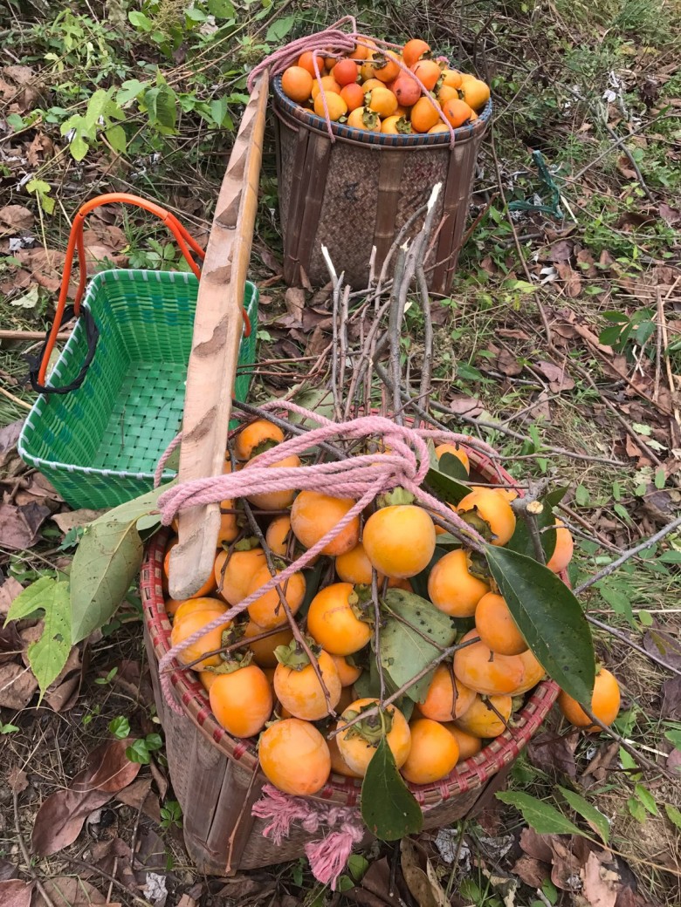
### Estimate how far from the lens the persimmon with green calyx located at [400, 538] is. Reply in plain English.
The distance from the camera to the persimmon with green calyx located at [400, 538] comes out to 68.3 cm.

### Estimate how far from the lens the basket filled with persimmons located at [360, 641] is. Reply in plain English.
The distance from the camera to the basket filled with persimmons located at [360, 641] comes out to 75.4 cm.

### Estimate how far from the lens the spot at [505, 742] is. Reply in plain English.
The distance from the camera to the spot at [505, 742] comes out to 80.5 cm.

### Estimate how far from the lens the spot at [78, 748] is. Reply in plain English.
The distance from the camera to the spot at [78, 748] comes out to 110.7 cm.

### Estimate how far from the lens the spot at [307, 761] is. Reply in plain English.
The distance from the camera to the spot at [307, 761] comes out to 70.5 cm.

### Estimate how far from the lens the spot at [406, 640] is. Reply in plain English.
The distance from the camera to the spot at [406, 640] comes out to 77.4 cm.

